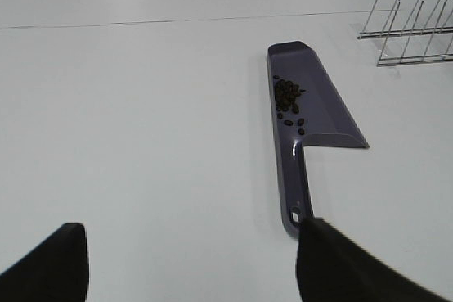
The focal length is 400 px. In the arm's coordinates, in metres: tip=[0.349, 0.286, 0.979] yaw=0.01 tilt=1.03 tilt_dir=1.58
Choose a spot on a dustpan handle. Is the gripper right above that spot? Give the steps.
Dustpan handle: at (296, 198)
Spot straight below the gripper: below the image
Error right in the image ≈ 0.123 m
Error up in the image ≈ 0.171 m
Image right, in the arm's axes = (cos(yaw), sin(yaw)) = (cos(0.01), sin(0.01)) = (1.000, 0.010)
Image up, in the arm's axes = (-sin(yaw), cos(yaw)) = (-0.010, 1.000)
Move = error right · image right + error up · image up = 0.123 · (1.000, 0.010) + 0.171 · (-0.010, 1.000) = (0.121, 0.172) m
New position = tip + move = (0.349, 0.286) + (0.121, 0.172) = (0.470, 0.458) m
Length of the move = √(0.121² + 0.172²) = 0.210 m
Lined up (within 0.02 m)? 0.210 ≥ 0.02, so no
